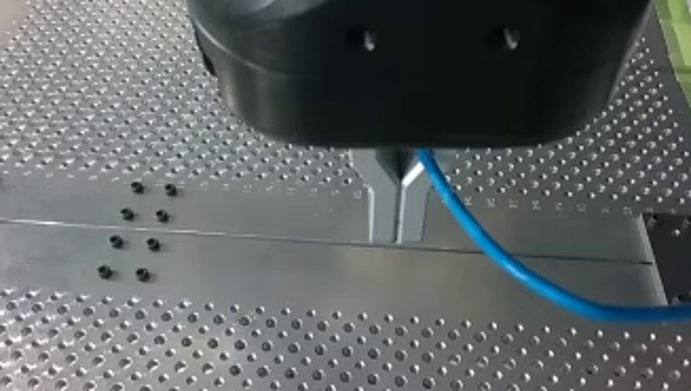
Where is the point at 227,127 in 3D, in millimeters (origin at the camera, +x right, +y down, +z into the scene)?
(-116, -66, 631)

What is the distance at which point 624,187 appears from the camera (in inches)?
23.16

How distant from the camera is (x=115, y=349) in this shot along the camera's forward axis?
0.479 metres

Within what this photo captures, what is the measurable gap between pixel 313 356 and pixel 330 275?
0.235 ft

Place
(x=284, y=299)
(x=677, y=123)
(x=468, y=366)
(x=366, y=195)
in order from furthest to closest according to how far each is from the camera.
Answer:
1. (x=677, y=123)
2. (x=366, y=195)
3. (x=284, y=299)
4. (x=468, y=366)

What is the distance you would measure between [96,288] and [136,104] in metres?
0.217

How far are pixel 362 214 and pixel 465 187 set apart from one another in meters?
0.101

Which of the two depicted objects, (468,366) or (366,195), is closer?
(468,366)

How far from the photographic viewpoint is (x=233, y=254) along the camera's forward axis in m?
0.533

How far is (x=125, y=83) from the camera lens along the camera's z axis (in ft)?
2.198

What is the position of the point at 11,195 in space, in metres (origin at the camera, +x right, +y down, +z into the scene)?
(-0.295, 0.000, 0.571)

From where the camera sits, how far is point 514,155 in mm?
612

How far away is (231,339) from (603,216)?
335 mm

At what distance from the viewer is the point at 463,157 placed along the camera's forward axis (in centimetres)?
61.0

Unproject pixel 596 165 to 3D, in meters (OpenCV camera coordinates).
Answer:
(0.237, -0.028, 0.605)

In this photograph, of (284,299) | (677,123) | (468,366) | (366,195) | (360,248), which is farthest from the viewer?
(677,123)

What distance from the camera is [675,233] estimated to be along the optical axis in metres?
0.549

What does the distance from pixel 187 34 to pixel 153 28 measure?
0.041 metres

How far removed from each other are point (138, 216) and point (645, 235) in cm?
43.6

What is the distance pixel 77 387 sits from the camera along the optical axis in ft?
1.497

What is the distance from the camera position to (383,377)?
464 millimetres

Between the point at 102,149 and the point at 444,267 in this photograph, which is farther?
the point at 102,149

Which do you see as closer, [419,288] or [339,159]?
[419,288]
